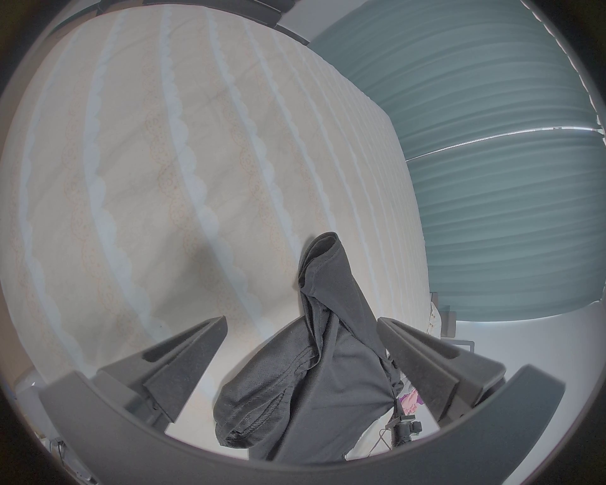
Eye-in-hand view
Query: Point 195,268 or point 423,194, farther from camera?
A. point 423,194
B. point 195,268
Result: A.
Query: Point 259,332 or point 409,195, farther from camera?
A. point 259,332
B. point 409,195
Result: B.
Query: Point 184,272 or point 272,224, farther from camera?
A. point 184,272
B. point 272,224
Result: B.
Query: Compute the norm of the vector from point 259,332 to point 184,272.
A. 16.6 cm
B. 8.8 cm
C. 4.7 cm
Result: B.
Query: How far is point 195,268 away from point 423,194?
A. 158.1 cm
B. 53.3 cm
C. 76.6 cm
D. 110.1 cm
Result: A.
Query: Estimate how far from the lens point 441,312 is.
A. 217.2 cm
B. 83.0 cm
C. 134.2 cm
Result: C.
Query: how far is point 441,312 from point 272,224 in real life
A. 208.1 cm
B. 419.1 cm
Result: A.
